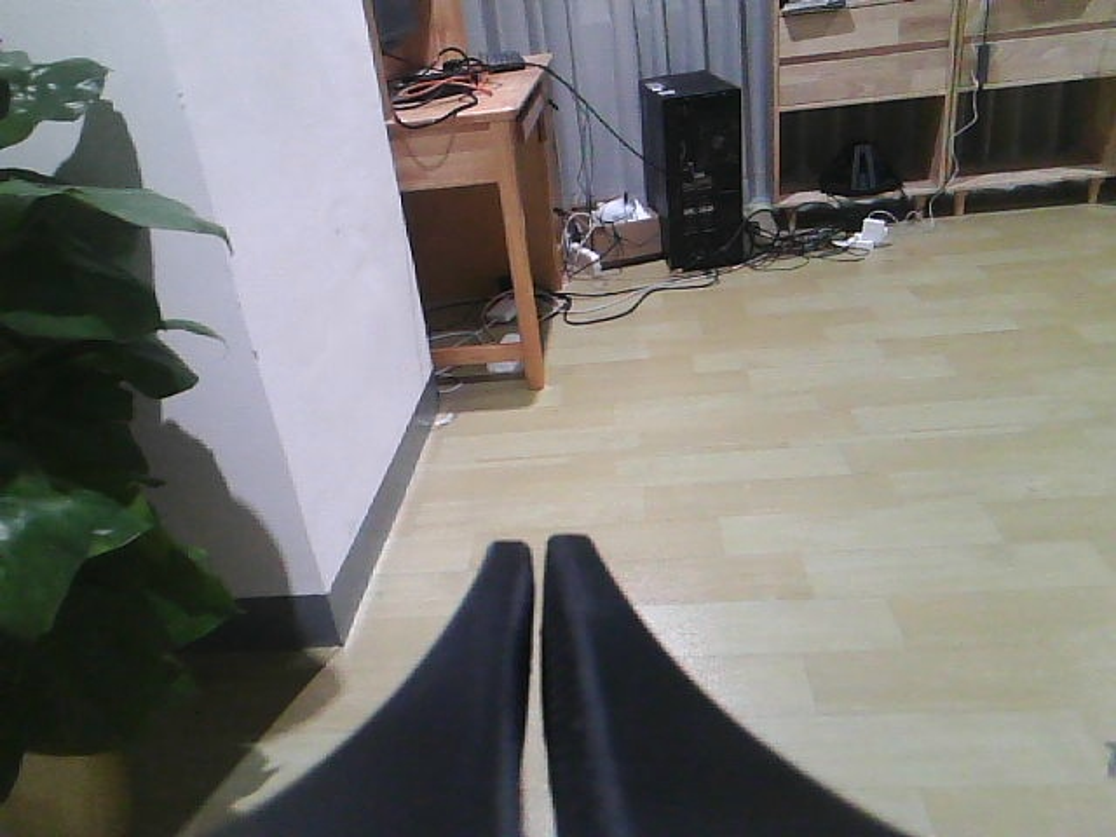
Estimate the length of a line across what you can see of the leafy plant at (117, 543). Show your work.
Physical span ≈ 60.7 cm
Endpoints: (117, 189), (117, 745)
Span in pixels = 745 − 189 = 556 px
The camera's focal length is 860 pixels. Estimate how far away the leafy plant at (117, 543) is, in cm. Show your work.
Distance from the camera = focal length × physical span ÷ span in pixels = 860 × 60.7 ÷ 556 = 93.9 cm
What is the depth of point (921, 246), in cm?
294.3
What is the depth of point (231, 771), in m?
1.285
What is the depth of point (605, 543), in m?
1.663
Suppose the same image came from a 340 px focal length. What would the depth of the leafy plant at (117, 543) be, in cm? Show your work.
Distance from the camera = focal length × physical span ÷ span in pixels = 340 × 60.7 ÷ 556 = 37.1 cm
